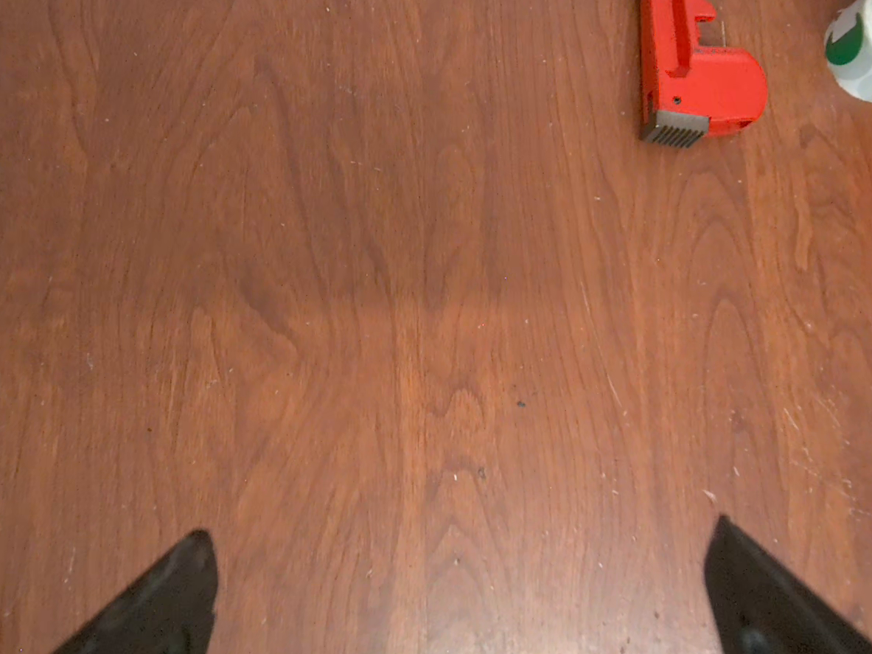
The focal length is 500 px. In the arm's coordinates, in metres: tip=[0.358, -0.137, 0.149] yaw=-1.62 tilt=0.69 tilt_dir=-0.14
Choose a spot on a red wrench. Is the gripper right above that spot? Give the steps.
Red wrench: pixel (705, 85)
Spot straight below the gripper: (435, 455)
Offset right in the image ≈ 0.133 m
Offset up in the image ≈ 0.166 m
Image right, in the arm's axes = (cos(yaw), sin(yaw)) = (cos(-1.62), sin(-1.62)) = (-0.049, -0.999)
Image up, in the arm's axes = (-sin(yaw), cos(yaw)) = (0.999, -0.049)
Move = offset right * image right + offset up * image up = 0.133 * (-0.049, -0.999) + 0.166 * (0.999, -0.049) = (0.159, -0.141) m
Target = tip + move = (0.358, -0.137) + (0.159, -0.141) = (0.517, -0.278) m
Distance to move = sqrt(0.159^2 + (-0.141)^2) = 0.213 m
Lined up (within 0.02 m)? 0.213 >= 0.02, so no
